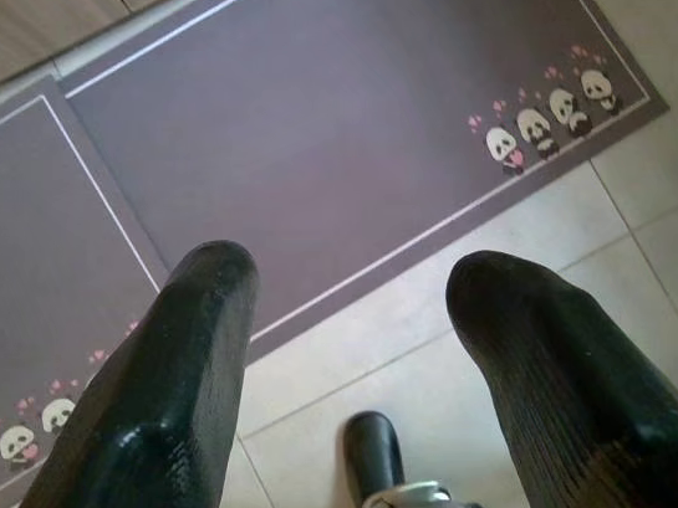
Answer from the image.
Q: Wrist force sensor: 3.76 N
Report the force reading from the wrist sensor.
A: The wrist force sensor reads 3.76 N.
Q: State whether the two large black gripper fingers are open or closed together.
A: The two large black gripper fingers are open, with a gap between them.
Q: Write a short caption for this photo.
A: Robot gripper above panda-print floor mats
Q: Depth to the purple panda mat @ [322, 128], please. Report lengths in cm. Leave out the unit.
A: 66.5
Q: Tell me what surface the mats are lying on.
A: The mats are lying on a pale tiled floor.
